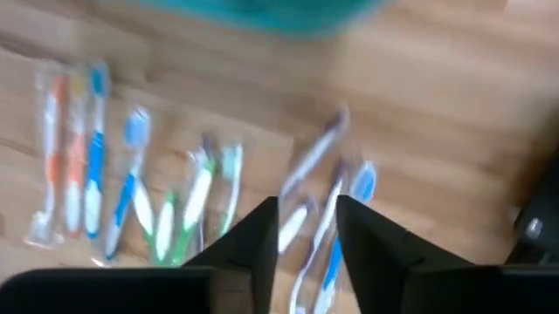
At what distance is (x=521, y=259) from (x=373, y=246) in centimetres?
21.2

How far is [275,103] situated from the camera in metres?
0.229

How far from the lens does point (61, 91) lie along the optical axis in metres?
0.256

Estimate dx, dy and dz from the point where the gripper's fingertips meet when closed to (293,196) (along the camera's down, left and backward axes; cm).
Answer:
(1.5, 0.4, -13.7)

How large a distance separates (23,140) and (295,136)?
27.3 cm

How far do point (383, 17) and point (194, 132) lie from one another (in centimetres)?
17.3

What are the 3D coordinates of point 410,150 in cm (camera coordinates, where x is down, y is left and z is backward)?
(-0.5, -9.7, -22.1)

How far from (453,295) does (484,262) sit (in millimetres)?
244

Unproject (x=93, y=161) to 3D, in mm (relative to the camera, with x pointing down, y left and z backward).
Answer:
(4, 182, -268)

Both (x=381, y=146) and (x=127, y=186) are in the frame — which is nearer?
(x=381, y=146)

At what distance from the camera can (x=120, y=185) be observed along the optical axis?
27.3cm

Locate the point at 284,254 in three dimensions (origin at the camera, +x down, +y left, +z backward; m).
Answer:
(0.089, 0.001, -0.263)

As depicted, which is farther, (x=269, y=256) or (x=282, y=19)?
(x=282, y=19)

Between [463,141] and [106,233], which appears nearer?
[463,141]

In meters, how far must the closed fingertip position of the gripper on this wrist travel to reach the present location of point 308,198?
0.137

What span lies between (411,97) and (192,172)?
0.621 ft

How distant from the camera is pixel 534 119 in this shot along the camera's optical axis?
200 millimetres

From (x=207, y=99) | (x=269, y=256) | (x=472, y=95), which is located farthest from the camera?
(x=207, y=99)

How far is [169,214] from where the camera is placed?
263 mm

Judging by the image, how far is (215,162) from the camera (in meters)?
0.240

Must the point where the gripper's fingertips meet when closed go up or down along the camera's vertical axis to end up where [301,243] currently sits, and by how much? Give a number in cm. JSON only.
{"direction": "down", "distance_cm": 6.0}

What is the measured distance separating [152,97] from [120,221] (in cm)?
12.5

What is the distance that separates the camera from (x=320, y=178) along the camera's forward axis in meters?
0.238

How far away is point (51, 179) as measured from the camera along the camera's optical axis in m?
0.281

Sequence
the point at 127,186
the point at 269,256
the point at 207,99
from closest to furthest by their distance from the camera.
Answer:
the point at 269,256
the point at 207,99
the point at 127,186

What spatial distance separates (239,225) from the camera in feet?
0.259

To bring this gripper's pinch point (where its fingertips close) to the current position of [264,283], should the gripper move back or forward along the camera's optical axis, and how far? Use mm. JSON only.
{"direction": "back", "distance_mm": 36}
